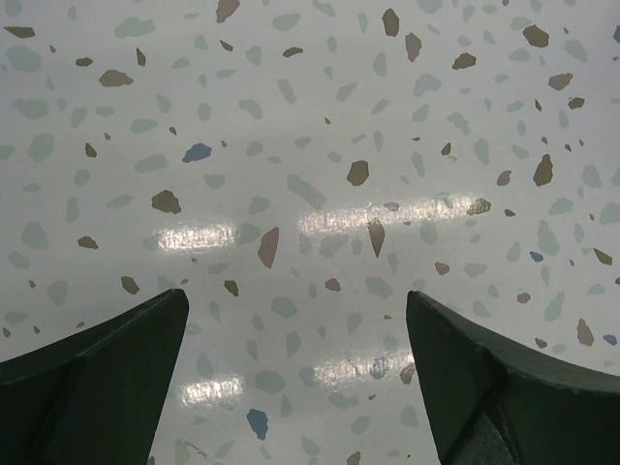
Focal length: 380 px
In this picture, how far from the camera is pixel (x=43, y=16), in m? Roughly 0.245 meters from the viewpoint.
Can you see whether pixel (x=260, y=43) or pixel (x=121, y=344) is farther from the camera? Pixel (x=260, y=43), by depth.
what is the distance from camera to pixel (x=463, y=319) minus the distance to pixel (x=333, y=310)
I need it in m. Just about -0.148 meters.
